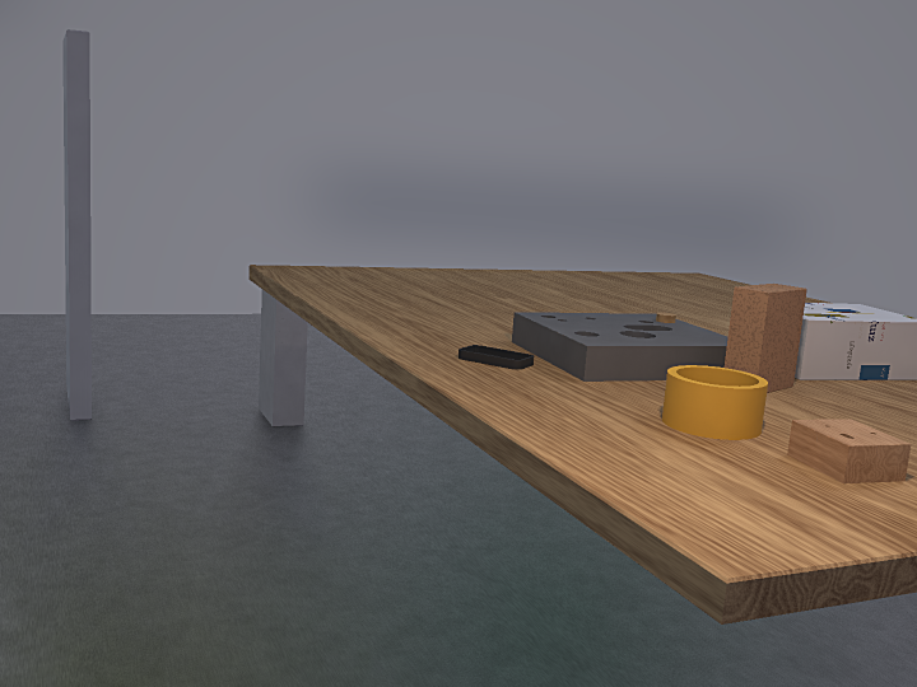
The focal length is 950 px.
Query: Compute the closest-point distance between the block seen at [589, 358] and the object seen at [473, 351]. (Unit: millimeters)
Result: 25 mm.
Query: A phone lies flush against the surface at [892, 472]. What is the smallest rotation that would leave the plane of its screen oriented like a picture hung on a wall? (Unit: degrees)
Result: 0°.
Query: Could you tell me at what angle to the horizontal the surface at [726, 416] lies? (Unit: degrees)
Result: 90°.
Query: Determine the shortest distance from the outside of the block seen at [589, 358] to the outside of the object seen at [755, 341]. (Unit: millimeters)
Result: 6 mm.
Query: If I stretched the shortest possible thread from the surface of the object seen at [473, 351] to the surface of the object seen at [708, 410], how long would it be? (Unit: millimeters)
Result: 207 mm.
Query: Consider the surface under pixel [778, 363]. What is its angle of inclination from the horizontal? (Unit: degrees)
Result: 90°.
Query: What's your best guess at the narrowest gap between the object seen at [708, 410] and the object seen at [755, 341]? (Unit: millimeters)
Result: 110 mm.
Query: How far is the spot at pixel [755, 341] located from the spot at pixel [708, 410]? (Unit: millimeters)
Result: 206 mm.
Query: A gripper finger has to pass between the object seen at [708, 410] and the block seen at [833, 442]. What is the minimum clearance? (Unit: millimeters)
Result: 47 mm.
